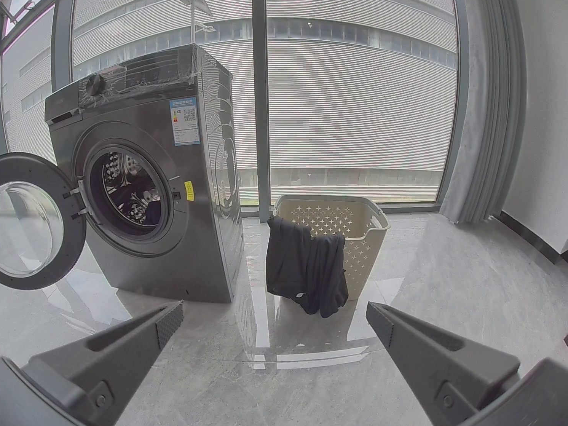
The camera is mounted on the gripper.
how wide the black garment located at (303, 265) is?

232mm

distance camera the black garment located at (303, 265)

568mm

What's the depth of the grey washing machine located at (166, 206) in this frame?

522mm

